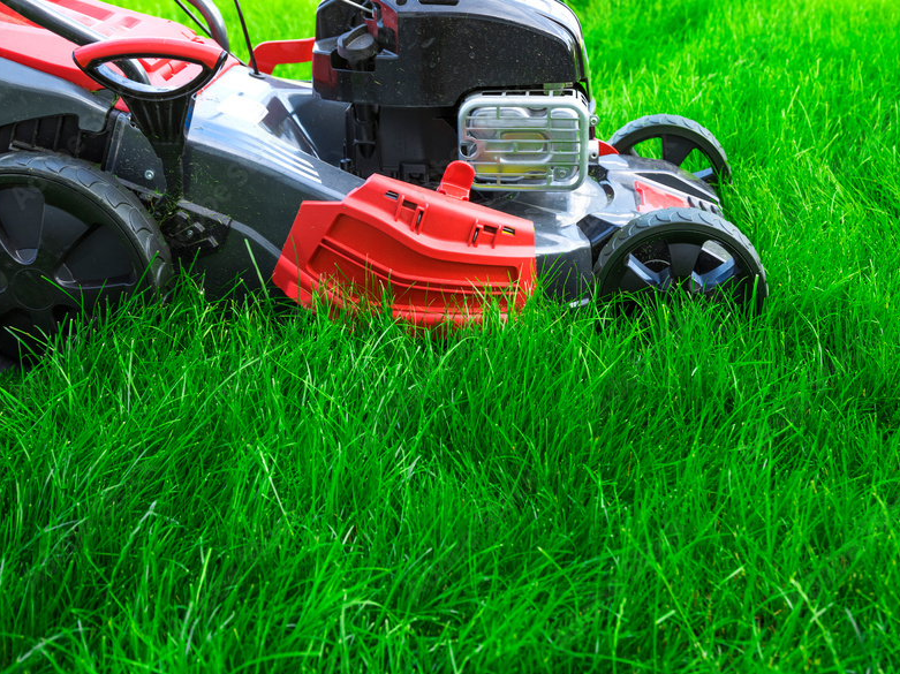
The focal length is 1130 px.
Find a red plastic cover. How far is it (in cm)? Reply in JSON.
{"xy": [409, 254], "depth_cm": 130.3}
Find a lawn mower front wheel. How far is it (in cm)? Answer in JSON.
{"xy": [681, 259], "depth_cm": 138.1}
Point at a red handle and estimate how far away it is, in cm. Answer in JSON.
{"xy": [149, 51], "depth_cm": 123.5}
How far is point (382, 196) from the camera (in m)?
1.305
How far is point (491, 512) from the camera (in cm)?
110.0
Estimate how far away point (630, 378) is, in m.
1.279
